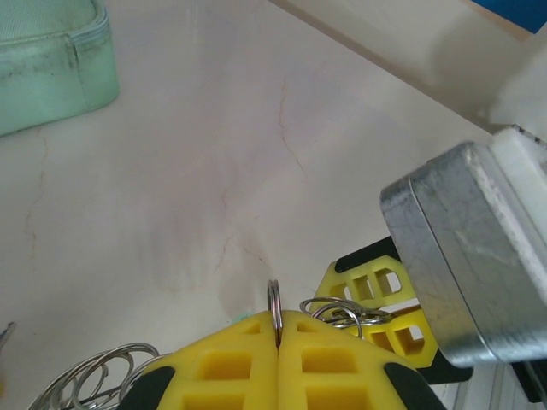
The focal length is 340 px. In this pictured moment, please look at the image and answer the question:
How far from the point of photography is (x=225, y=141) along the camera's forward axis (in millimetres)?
386

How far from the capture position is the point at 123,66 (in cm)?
41.7

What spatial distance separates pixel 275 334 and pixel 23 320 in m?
0.24

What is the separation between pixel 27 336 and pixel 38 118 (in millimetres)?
206

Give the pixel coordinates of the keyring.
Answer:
(272, 299)

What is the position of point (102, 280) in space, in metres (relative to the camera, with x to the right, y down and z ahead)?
(-0.136, 0.060, 0.265)

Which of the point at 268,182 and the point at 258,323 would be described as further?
the point at 268,182

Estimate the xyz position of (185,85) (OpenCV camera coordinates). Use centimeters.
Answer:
(-11.2, -15.1, 42.5)

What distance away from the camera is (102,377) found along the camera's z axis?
0.734 feet

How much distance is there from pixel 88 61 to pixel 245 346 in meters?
0.34

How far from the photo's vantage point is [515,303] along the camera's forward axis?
58 mm

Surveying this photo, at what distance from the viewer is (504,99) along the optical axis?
573 mm

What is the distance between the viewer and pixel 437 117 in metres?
0.54

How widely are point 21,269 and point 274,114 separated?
0.32m

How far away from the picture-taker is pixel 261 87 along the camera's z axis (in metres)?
0.46

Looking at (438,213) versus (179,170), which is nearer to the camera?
(438,213)

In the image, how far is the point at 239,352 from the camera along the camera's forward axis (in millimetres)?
72

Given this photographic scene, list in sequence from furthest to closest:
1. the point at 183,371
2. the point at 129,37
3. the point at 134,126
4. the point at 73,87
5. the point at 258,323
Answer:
the point at 129,37
the point at 134,126
the point at 73,87
the point at 258,323
the point at 183,371
